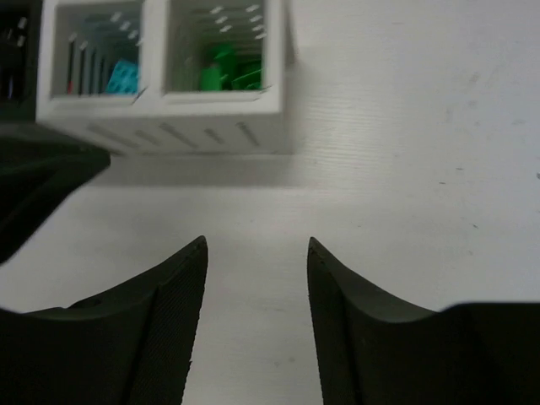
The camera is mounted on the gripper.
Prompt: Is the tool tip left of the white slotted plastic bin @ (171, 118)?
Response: No.

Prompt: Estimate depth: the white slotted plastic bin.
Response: About 23.7 centimeters.

